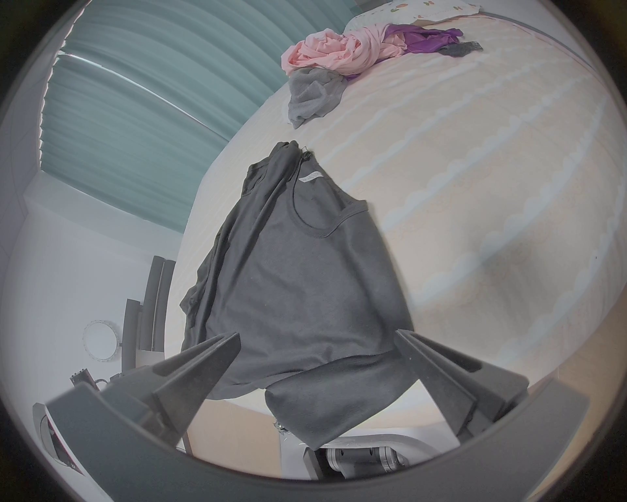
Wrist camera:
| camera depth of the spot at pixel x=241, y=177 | 476 millimeters |
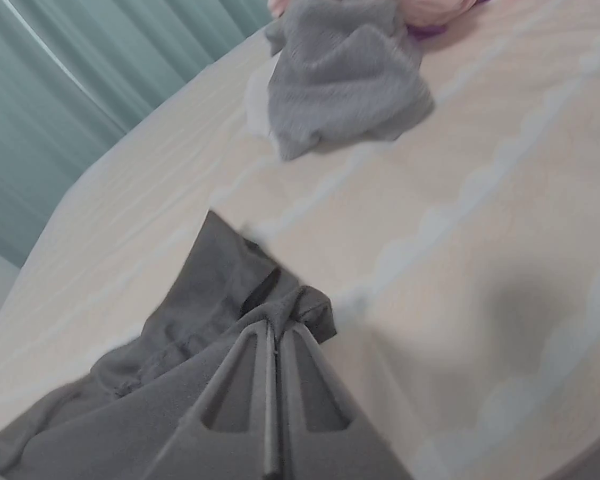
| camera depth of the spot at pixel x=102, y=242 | 344 millimeters |
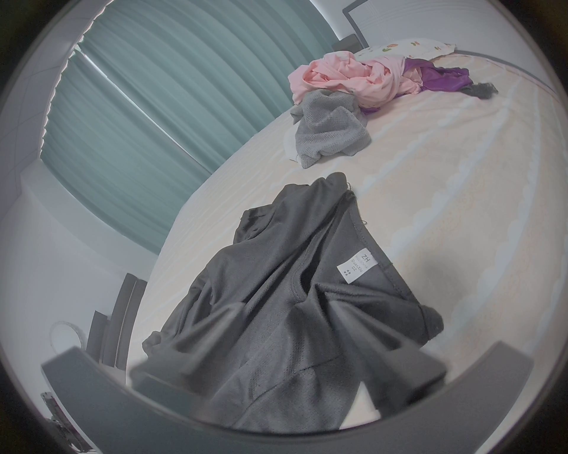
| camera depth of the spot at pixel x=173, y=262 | 470 millimeters |
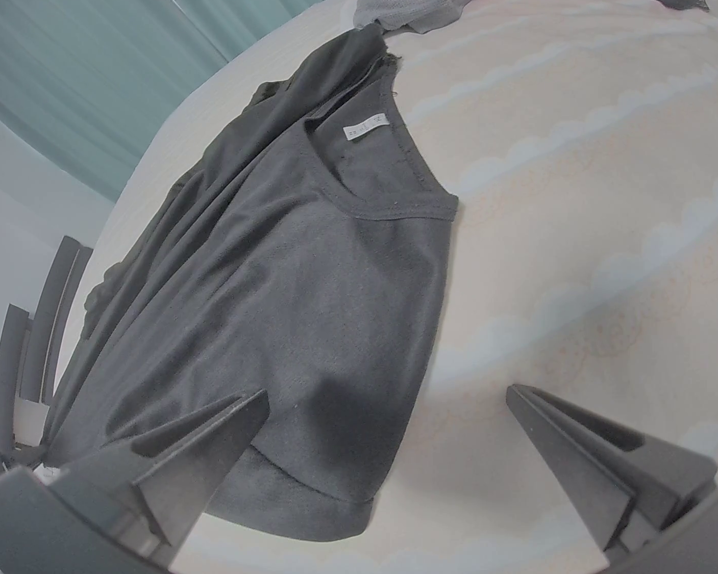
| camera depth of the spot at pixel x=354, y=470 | 99 millimeters |
